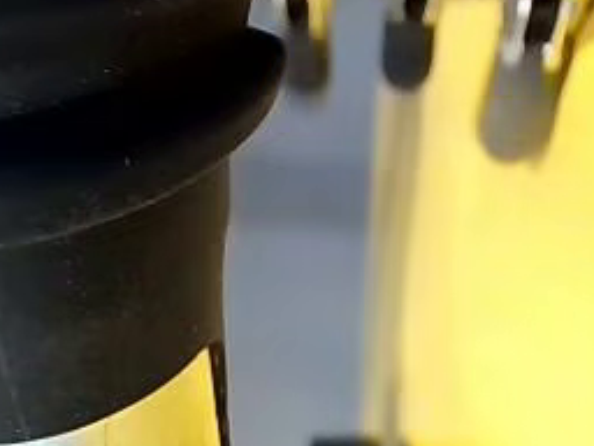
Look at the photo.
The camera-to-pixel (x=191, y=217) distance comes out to 3.0 inches.
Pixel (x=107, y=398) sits 3.1 inches from the camera.
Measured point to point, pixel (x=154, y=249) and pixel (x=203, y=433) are 1.3 inches apart.
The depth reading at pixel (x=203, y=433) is 3.7 inches.
